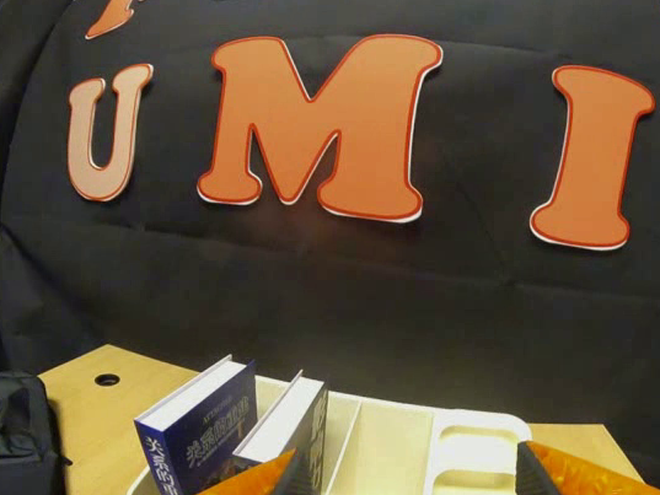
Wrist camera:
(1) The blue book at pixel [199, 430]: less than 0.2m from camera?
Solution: nope
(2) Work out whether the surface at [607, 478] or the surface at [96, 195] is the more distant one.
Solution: surface at [96, 195]
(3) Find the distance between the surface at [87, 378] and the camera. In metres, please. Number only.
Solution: 0.660
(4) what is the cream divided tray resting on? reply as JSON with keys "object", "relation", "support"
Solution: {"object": "cream divided tray", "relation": "on", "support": "wooden table"}
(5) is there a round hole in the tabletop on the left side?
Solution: Yes, there's a round dark hole in the tabletop on the left.
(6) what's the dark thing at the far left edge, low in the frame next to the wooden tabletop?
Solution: It looks like a black bag.
